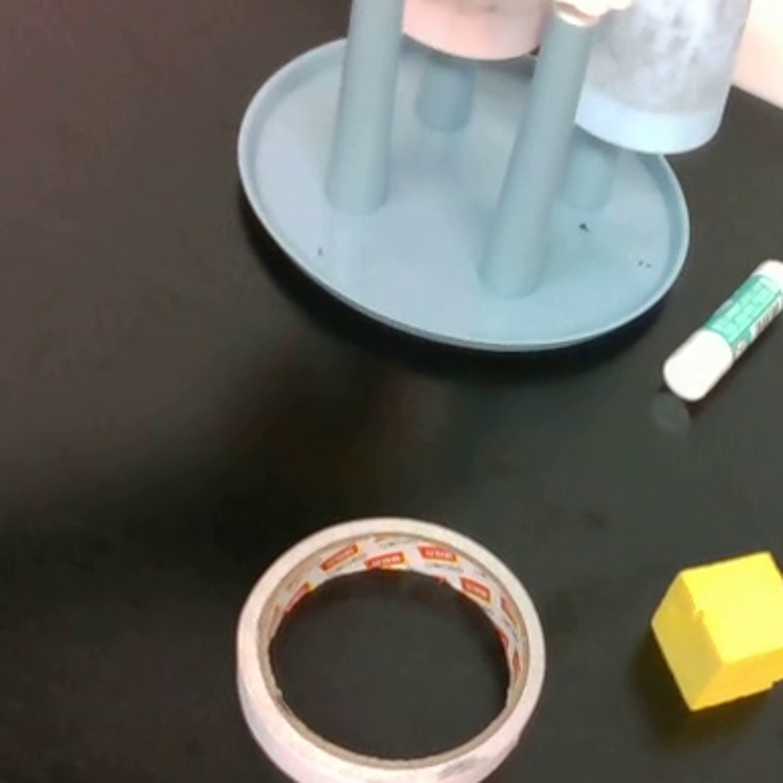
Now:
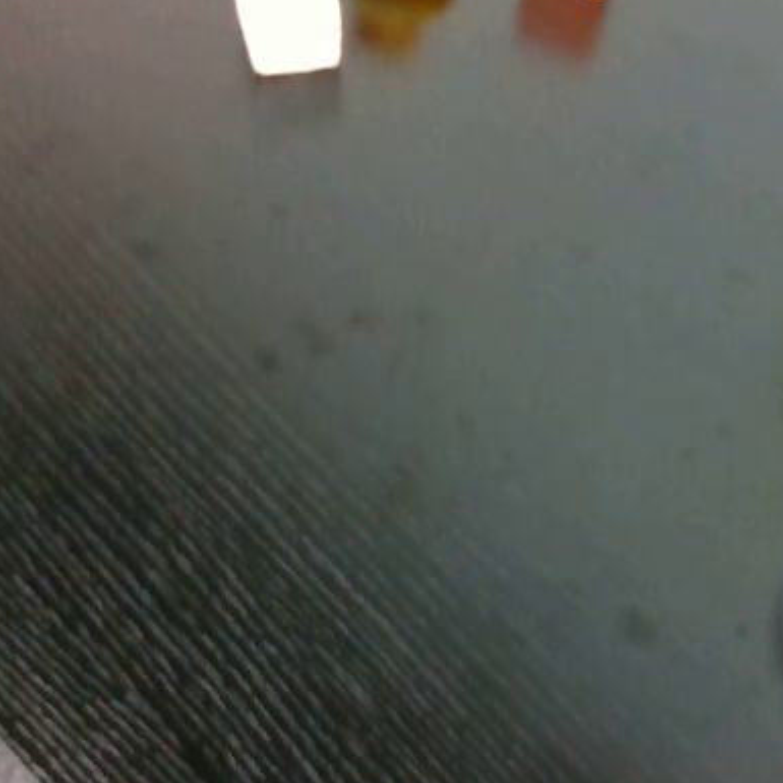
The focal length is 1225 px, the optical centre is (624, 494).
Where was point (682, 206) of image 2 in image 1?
[28, 303]
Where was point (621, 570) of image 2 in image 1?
[36, 727]
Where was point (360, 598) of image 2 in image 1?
out of view
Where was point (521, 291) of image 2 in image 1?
out of view
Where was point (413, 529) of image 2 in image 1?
out of view
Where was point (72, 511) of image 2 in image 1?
out of view
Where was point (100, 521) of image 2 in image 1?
out of view
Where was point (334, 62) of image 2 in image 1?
out of view
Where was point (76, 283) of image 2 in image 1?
out of view
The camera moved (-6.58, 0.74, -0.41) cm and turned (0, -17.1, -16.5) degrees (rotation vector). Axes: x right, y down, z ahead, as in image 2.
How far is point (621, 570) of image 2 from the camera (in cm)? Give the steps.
In image 1: (36, 727)
Lens distortion: too large to triangulate
Depth ≈ 37.7 cm
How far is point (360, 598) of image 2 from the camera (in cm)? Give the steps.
In image 1: out of view, so can't triangulate
Depth ≈ 35.7 cm
